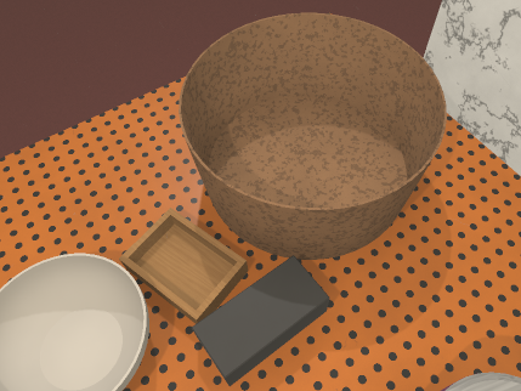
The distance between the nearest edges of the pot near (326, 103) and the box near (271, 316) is 0.3 in.
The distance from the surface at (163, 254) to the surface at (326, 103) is 8.4 in.
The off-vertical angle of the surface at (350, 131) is 90°.
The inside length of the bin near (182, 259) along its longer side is 2.7 in.
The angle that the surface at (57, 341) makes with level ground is 0°.
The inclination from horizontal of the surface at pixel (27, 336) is 38°.
